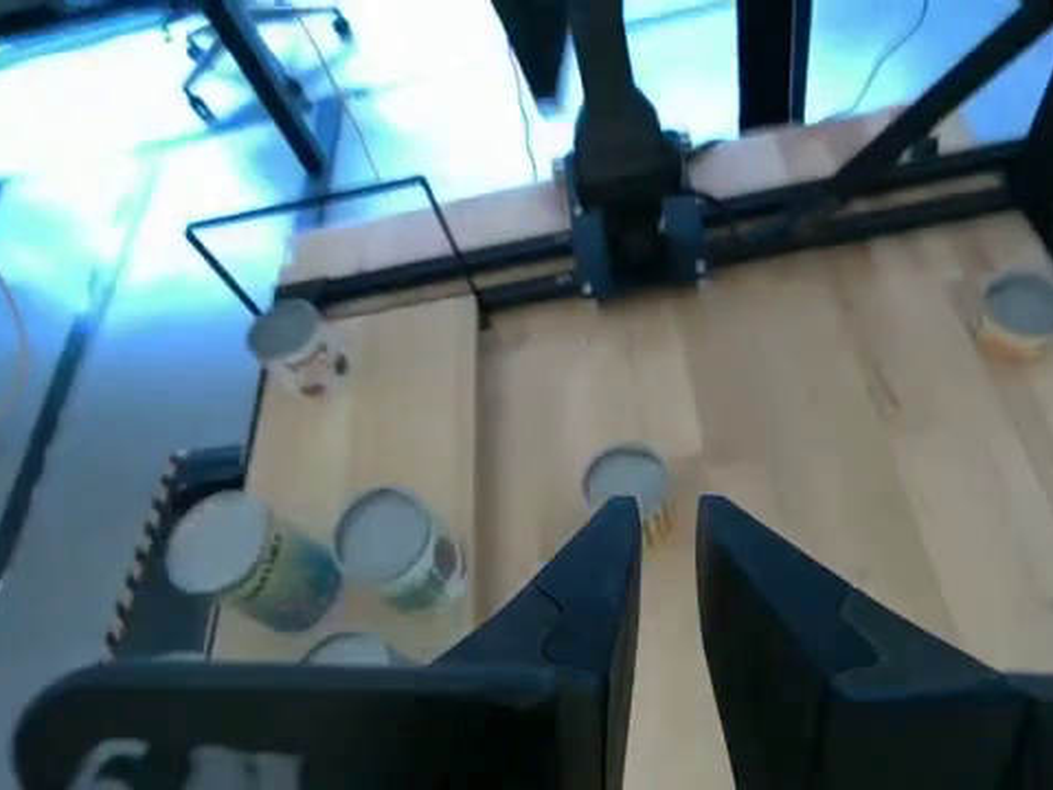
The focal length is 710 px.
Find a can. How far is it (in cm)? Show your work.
Pixel: (242, 558)
Edges: (178, 524), (333, 601)
Apparent size = √((333 − 178)² + (601 − 524)²) = 173 px
True size ≈ 11.7 cm
Depth = focal length × true size ÷ apparent size = 710 × 11.7 ÷ 173 = 48.0 cm
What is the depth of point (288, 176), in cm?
229.6
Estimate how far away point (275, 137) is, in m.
2.421
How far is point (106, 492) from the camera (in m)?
1.736
